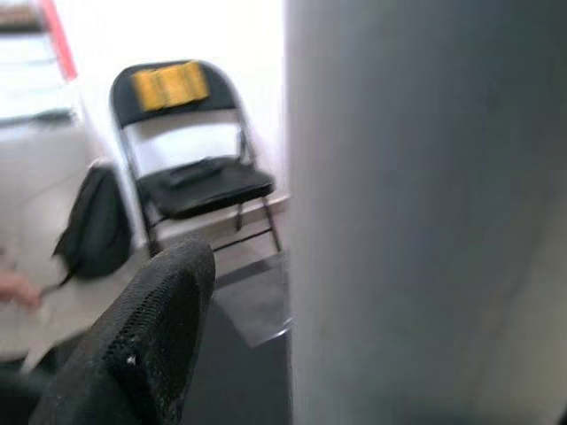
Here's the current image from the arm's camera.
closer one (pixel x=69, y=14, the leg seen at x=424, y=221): leg seen at x=424, y=221
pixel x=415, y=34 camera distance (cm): 4.9
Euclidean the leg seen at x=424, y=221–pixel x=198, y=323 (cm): 5.6
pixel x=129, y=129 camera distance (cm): 100.2
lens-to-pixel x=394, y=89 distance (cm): 4.3
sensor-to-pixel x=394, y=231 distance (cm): 4.6
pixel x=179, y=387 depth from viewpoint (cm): 6.6
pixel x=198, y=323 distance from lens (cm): 8.0
